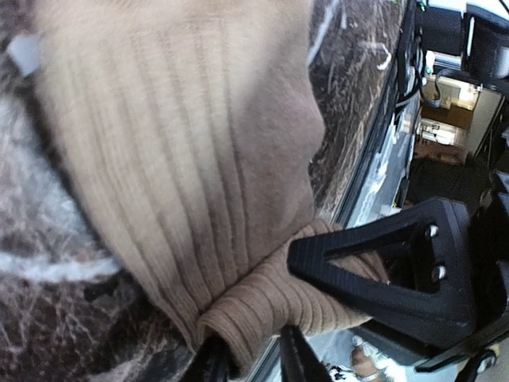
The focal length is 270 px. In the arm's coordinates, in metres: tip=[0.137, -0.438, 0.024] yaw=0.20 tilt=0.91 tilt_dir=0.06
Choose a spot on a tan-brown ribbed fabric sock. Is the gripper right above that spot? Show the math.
Tan-brown ribbed fabric sock: at (179, 105)
Going straight down, the gripper lands at: (227, 319)
Offset right in the image ≈ -0.008 m
Offset up in the image ≈ 0.082 m
Image right, in the arm's axes = (cos(yaw), sin(yaw)) = (cos(0.20), sin(0.20)) = (0.980, 0.199)
Image up, in the arm's axes = (-sin(yaw), cos(yaw)) = (-0.199, 0.980)
Move = offset right * image right + offset up * image up = -0.008 * (0.980, 0.199) + 0.082 * (-0.199, 0.980) = (-0.024, 0.079) m
Target = tip + move = (0.137, -0.438) + (-0.024, 0.079) = (0.113, -0.359) m
Length of the move = sqrt((-0.024)^2 + 0.079^2) = 0.083 m
Lined up (within 0.02 m)? 0.083 >= 0.02, so no
